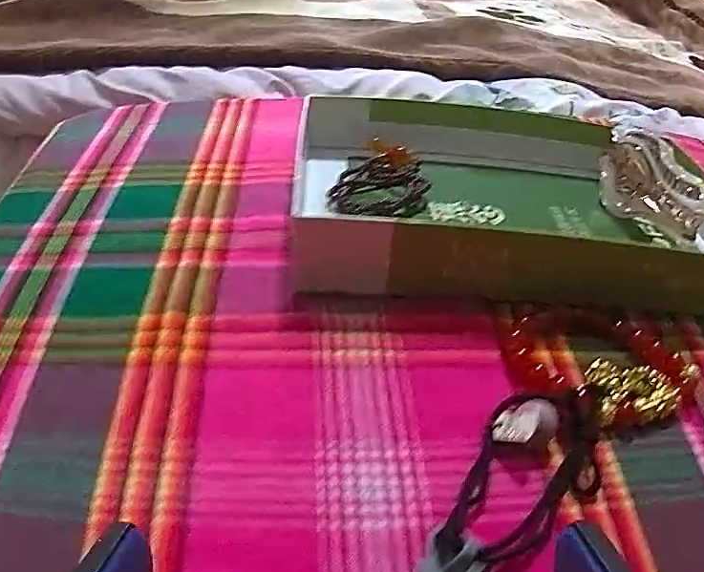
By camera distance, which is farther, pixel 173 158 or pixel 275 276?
pixel 173 158

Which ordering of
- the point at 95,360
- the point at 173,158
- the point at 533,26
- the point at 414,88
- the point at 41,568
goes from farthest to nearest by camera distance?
the point at 533,26, the point at 414,88, the point at 173,158, the point at 95,360, the point at 41,568

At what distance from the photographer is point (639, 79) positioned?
0.839 metres

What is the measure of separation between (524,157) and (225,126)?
193 millimetres

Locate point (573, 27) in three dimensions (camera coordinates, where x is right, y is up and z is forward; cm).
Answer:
(45.8, 55.9, 109.4)

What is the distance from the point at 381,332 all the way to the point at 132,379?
95 mm

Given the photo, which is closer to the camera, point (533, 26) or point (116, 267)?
point (116, 267)

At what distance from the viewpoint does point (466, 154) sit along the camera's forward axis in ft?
1.152

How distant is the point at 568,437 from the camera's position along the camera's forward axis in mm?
188

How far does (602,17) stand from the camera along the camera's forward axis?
130.8 centimetres

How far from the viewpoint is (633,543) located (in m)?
0.155

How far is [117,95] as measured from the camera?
56.7 centimetres

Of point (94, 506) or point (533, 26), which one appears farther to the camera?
point (533, 26)

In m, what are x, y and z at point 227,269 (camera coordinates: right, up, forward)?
(-0.053, 0.008, 0.250)

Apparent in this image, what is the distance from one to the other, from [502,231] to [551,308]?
43mm

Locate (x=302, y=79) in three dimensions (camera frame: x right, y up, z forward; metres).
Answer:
(-0.053, 0.224, 0.607)

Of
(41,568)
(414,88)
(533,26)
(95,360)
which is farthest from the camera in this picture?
(533,26)

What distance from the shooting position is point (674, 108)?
73.7cm

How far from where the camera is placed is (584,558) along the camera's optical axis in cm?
9.3

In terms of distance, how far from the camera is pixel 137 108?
0.402 metres

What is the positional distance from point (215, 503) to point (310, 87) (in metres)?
0.520

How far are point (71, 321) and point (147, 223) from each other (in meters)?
0.074

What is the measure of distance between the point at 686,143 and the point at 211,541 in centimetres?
48.8
